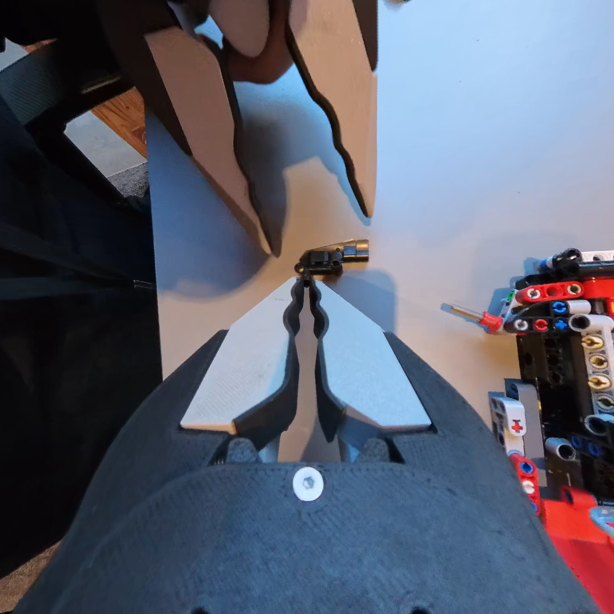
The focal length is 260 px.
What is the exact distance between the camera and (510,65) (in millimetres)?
168

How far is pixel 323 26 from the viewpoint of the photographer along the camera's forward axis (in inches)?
3.97

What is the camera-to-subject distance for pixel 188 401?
70 mm

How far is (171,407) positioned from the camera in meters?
0.068

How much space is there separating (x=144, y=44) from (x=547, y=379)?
0.225m

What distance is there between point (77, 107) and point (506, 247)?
0.429 meters

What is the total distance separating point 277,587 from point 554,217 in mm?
207

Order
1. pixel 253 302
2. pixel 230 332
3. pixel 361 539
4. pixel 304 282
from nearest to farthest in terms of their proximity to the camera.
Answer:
pixel 361 539 → pixel 230 332 → pixel 304 282 → pixel 253 302

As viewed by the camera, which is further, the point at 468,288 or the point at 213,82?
the point at 468,288

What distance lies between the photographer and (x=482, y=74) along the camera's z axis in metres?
0.171

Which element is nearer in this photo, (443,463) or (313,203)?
(443,463)

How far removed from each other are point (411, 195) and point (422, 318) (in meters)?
0.081

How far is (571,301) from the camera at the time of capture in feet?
0.388

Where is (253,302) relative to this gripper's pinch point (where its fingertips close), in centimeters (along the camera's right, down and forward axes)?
(-3.8, 1.1, 2.9)

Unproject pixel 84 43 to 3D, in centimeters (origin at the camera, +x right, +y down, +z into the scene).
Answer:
(-23.2, -27.5, 26.9)

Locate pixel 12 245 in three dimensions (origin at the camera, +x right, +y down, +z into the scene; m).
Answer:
(-0.177, -0.037, 0.155)

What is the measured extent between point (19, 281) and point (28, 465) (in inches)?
4.88

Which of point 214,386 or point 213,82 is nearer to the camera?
point 214,386

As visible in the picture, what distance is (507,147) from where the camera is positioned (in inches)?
6.33

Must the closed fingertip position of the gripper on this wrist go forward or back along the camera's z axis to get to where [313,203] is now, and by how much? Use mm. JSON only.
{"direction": "forward", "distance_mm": 31}

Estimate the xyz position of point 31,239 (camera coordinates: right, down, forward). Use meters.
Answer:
(-0.175, -0.043, 0.163)

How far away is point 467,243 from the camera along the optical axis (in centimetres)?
15.8

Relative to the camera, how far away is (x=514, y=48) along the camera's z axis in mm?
169

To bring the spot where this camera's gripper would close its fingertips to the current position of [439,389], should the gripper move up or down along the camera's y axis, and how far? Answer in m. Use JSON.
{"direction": "down", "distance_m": 0.038}

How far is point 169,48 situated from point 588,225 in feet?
0.736

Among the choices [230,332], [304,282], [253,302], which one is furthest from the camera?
[253,302]

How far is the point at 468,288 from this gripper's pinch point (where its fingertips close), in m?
0.097
